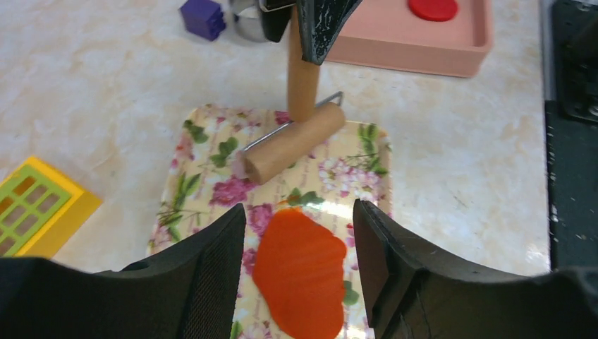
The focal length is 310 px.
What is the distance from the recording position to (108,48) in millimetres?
362

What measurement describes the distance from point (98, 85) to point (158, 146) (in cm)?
11.1

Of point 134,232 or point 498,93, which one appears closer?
point 134,232

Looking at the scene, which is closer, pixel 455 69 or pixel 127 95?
pixel 127 95

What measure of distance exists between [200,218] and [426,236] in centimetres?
21.8

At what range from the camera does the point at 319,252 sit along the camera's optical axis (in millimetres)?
277

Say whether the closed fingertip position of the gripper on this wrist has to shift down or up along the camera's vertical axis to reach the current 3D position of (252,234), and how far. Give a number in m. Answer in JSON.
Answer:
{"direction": "down", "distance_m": 0.041}

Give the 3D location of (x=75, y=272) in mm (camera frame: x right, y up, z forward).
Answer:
(-30, -14, 40)

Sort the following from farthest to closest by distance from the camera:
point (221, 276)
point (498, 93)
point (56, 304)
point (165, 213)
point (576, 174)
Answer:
1. point (498, 93)
2. point (576, 174)
3. point (165, 213)
4. point (221, 276)
5. point (56, 304)

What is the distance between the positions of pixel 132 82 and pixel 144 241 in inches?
7.23

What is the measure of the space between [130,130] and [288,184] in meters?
0.18

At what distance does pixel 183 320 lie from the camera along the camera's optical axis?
67mm

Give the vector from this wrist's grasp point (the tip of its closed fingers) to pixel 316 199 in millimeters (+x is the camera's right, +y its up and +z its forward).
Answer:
(13, -10, 150)

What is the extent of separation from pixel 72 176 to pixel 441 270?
0.35m

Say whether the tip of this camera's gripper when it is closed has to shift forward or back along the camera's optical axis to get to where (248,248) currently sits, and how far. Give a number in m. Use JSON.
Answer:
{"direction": "forward", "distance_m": 0.128}

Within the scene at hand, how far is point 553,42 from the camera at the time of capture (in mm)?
398

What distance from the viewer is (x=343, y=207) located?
0.976 feet

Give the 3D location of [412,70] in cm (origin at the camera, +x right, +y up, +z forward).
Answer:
(13.2, 12.0, 36.9)

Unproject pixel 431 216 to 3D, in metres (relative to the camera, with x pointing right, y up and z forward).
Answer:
(0.128, -0.047, 0.304)

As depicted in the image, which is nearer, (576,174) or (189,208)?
(189,208)

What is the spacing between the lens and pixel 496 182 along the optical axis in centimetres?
32.1

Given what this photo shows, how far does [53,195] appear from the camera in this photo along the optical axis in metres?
0.26

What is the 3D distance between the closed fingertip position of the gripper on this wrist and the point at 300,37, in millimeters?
95

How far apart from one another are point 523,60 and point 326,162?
0.30 metres

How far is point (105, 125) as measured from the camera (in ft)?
1.06

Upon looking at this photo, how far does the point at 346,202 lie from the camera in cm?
30.0

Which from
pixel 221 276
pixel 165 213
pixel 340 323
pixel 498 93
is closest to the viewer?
pixel 221 276
